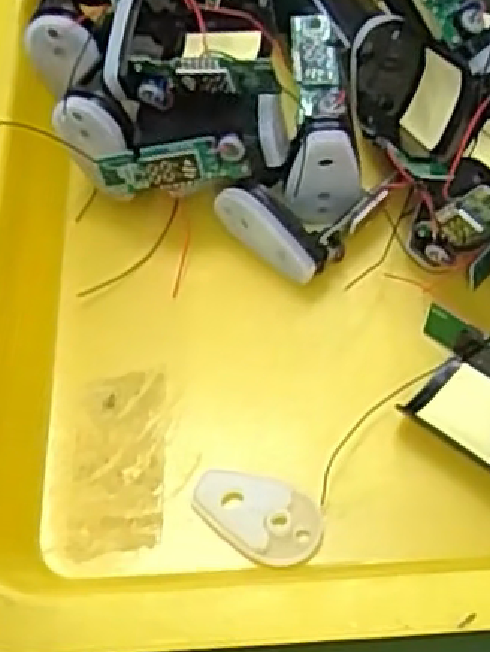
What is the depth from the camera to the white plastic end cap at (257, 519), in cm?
25.1
